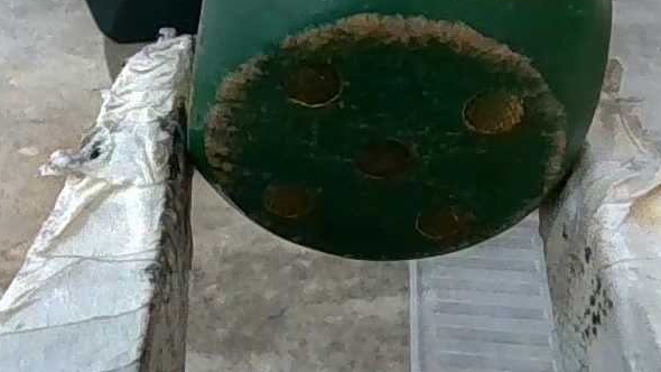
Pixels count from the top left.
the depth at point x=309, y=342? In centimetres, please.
Looks like 82.7 centimetres.
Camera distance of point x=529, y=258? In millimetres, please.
The depth is 899 millimetres.
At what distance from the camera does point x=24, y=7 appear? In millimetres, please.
I'd estimate 1267 millimetres.
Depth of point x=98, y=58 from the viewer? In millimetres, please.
1164 millimetres, roughly.
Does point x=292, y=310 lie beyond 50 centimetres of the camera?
yep
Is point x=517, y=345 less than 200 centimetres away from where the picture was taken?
yep
